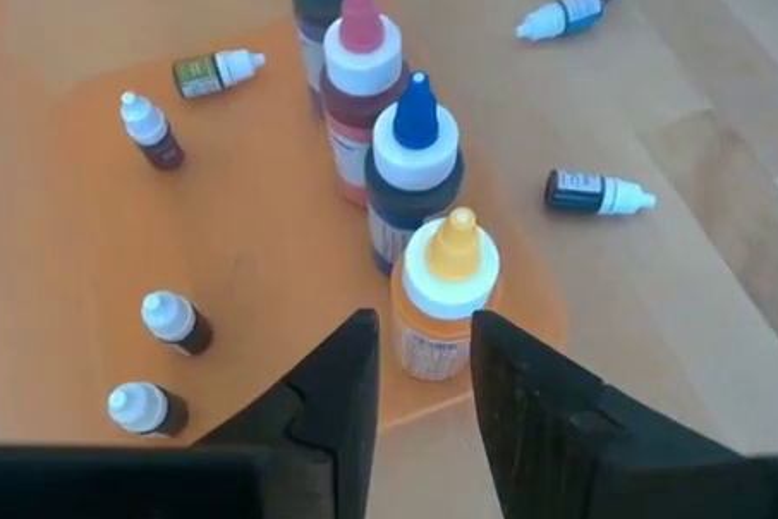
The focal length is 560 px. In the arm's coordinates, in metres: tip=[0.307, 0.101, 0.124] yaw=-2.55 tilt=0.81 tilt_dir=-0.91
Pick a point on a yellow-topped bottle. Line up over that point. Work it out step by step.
Yellow-topped bottle: pixel (440, 296)
Where the gripper would land: (425, 438)
Gap right in the image ≈ 0.005 m
Gap up in the image ≈ 0.025 m
Image right, in the arm's axes = (cos(yaw), sin(yaw)) = (cos(-2.55), sin(-2.55)) = (-0.830, -0.558)
Image up, in the arm's axes = (-sin(yaw), cos(yaw)) = (0.558, -0.830)
Move = gap right × image right + gap up × image up = 0.005 × (-0.830, -0.558) + 0.025 × (0.558, -0.830) = (0.010, -0.024) m
New position = tip + move = (0.307, 0.101) + (0.010, -0.024) = (0.317, 0.077) m
Length of the move = √(0.010² + (-0.024)²) = 0.026 m
Already lined up (within 0.02 m)? 0.026 ≥ 0.02, so no
